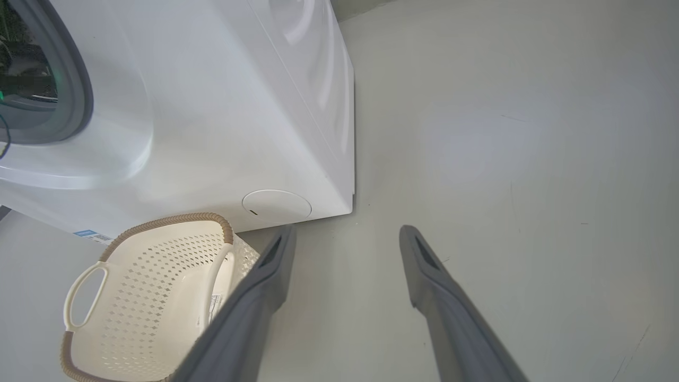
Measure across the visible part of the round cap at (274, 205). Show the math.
True size ≈ 10.5 cm
Edges: (245, 196), (308, 216)
Size in pixels = √((308 - 245)² + (216 - 196)²) = 66 px
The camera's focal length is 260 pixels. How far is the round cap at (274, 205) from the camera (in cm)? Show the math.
Depth = focal length × true size / size in pixels = 260 × 10.5 / 66 = 41.4 cm
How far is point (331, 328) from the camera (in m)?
0.371
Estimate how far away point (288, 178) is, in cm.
34.3
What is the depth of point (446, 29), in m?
0.605
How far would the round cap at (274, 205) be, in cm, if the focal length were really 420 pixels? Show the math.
Depth = focal length × true size / size in pixels = 420 × 10.5 / 66 = 66.8 cm
